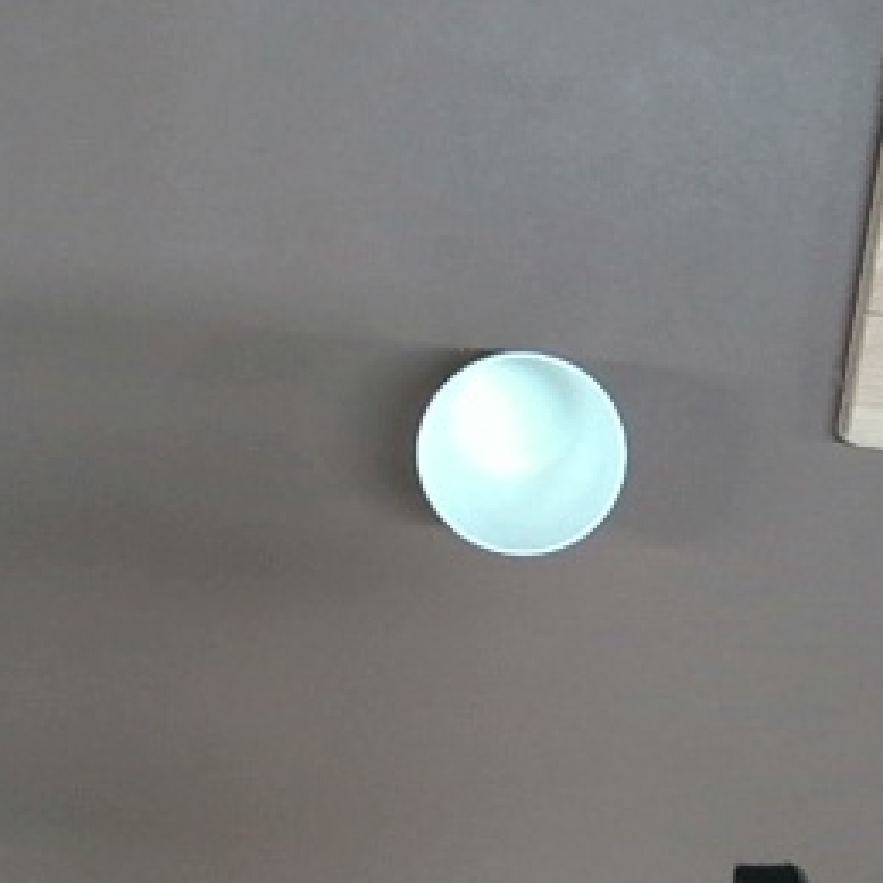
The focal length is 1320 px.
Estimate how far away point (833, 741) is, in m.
0.587
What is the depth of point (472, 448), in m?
0.550
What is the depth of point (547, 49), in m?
0.541
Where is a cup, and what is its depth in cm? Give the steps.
Location: (526, 438)
Edge pixels: (417, 453), (625, 453)
Size in pixels = 625 − 417 = 208 px
Real size ≈ 7.9 cm
Depth = focal length × real size / size in pixels = 1320 × 7.9 / 208 = 50.1 cm
